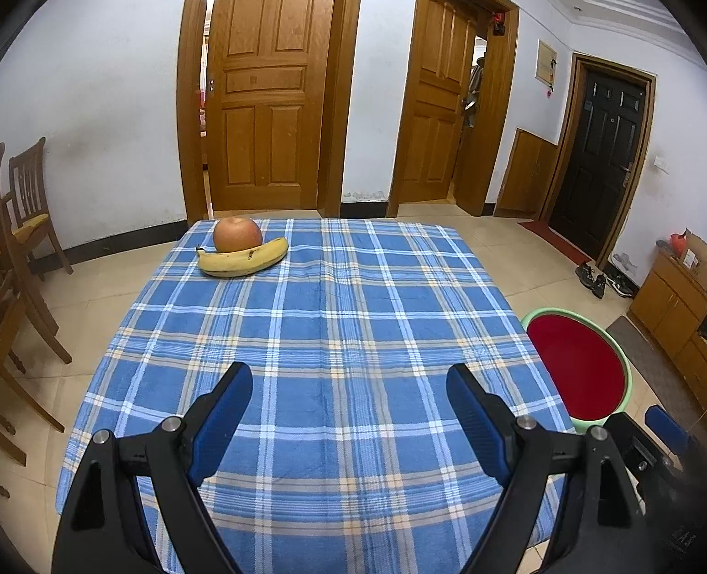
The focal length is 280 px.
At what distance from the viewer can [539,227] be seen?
238.7 cm

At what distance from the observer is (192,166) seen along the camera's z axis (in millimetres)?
1309

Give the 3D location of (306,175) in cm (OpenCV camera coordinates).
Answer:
(-32.2, -76.4, 180.2)

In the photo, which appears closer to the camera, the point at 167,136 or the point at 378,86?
the point at 167,136

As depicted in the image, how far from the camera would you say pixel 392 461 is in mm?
201

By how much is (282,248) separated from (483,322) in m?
0.30

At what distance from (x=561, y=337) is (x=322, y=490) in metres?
0.51

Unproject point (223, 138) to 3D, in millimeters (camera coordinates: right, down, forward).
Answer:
(-876, -1004, 1557)

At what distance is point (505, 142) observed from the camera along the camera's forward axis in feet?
6.27

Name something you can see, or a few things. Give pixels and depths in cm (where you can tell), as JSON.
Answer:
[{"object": "apple", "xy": [237, 235], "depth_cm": 37.5}, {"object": "wooden cabinet", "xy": [674, 316]}, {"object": "banana", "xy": [244, 261], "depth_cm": 36.2}, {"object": "blue plaid tablecloth", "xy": [318, 334], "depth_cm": 31.0}]

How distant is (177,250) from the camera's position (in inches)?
16.57

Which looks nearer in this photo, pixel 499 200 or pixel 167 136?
pixel 167 136

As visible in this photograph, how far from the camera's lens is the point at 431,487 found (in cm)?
18.2

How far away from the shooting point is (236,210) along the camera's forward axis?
1.86 m

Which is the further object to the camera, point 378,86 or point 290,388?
point 378,86

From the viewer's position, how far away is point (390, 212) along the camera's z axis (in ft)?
6.49

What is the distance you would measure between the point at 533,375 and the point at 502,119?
90.95 inches

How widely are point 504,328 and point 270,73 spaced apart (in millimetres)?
1870
